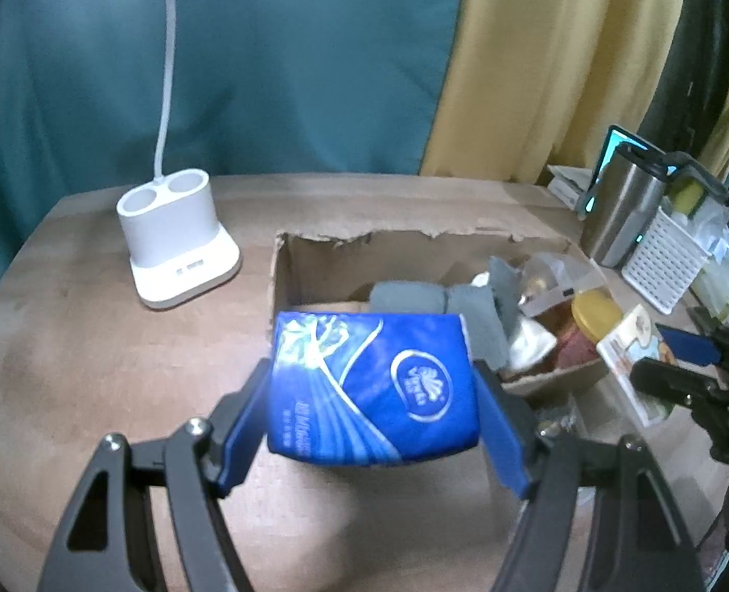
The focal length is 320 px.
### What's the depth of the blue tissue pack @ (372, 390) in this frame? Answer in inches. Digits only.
3.9

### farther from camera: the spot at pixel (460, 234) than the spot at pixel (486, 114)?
nope

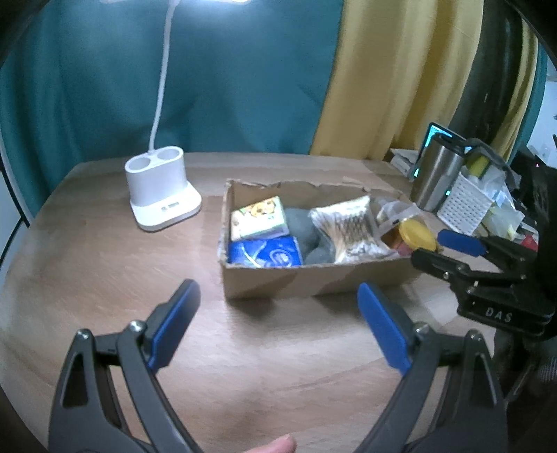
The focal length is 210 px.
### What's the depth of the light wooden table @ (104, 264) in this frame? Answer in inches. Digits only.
7.7

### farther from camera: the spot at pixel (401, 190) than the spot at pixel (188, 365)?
yep

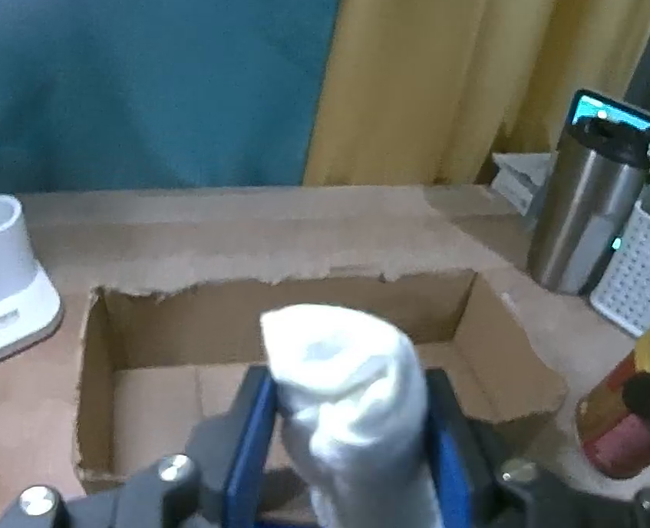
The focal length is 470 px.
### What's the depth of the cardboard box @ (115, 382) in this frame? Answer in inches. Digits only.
10.6

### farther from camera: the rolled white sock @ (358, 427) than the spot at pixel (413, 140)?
nope

